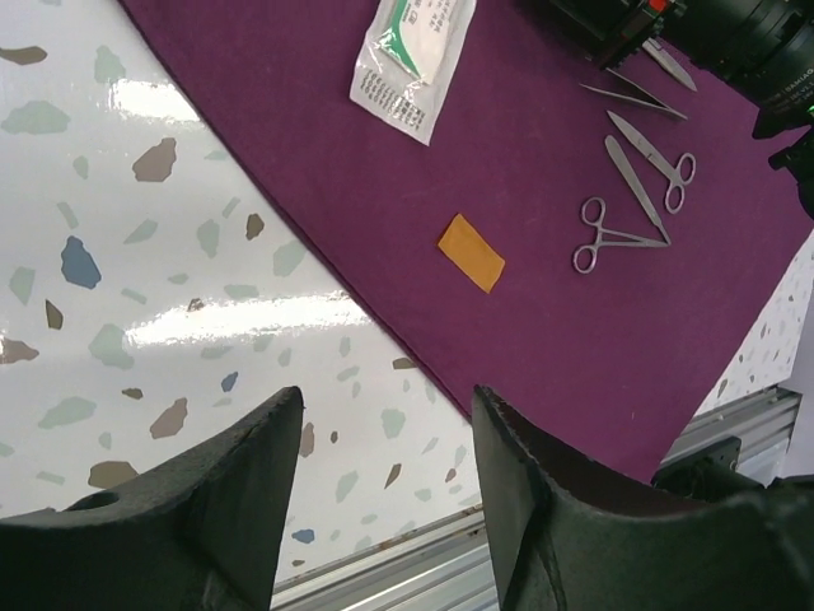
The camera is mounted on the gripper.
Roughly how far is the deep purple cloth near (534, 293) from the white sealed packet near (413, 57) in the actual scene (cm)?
about 18 centimeters
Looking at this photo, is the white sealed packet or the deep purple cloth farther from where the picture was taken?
the deep purple cloth
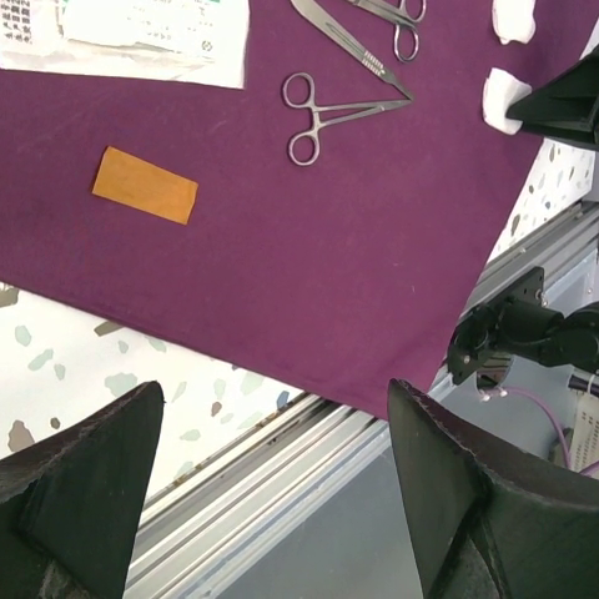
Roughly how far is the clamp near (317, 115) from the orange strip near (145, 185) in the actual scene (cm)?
about 13 centimeters
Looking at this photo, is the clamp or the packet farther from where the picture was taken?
the clamp
